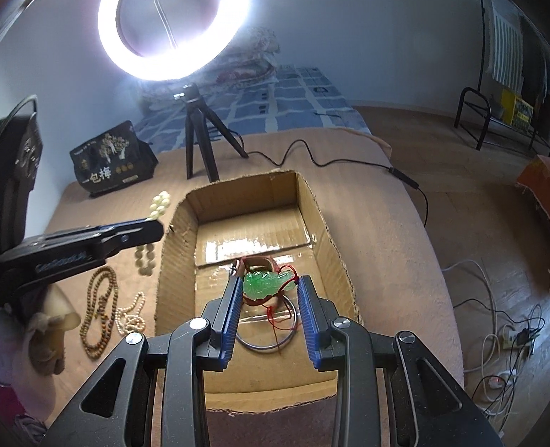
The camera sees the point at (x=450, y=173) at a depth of 82.3 centimeters.
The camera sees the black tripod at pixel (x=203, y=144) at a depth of 32.6 centimeters.
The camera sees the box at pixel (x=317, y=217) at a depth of 23.9 centimeters.
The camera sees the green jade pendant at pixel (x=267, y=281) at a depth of 12.2 centimeters.
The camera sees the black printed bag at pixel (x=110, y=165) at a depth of 40.8 centimeters.
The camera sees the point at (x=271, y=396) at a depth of 15.1 centimeters.
